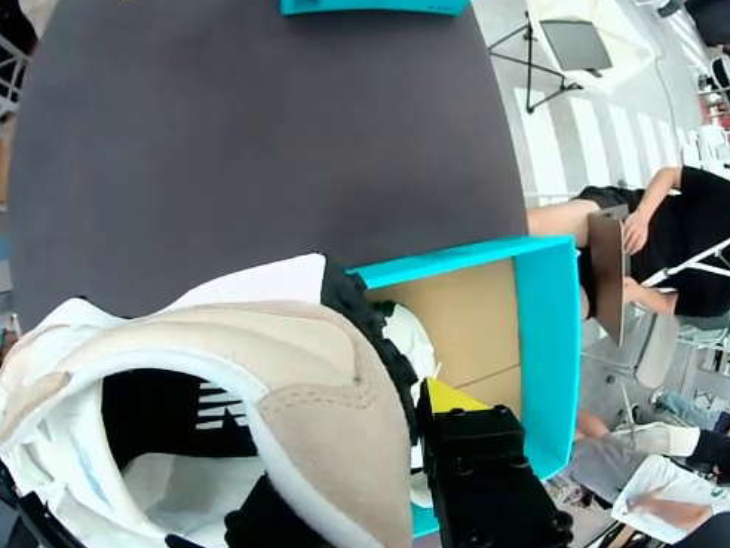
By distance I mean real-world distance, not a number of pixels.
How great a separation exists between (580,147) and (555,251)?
1.549 metres

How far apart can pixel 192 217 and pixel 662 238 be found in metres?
1.199

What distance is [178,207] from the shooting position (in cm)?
36.3

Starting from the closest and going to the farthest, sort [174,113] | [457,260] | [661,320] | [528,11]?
[457,260] → [174,113] → [528,11] → [661,320]

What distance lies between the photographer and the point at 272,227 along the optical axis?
1.273 feet

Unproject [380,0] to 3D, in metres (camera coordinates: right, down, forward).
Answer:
(0.009, -0.419, 0.345)

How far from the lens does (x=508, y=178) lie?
0.435 meters

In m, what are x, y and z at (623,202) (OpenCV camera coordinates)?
(0.797, -0.219, 0.706)

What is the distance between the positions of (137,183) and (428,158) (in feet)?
1.391

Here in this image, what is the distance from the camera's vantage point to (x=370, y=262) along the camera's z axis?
1.354 ft

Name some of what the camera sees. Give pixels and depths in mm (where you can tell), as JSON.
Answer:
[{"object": "shoebox", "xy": [534, 345], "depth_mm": 420}, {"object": "sneaker", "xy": [275, 389]}]

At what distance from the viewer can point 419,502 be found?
1.089 feet

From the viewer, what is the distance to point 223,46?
0.343 metres

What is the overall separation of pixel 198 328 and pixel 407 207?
14.65 inches

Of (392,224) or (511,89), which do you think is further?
(511,89)

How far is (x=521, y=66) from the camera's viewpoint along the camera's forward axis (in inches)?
48.39

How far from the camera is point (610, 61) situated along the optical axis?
85.3cm

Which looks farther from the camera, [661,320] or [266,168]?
[661,320]
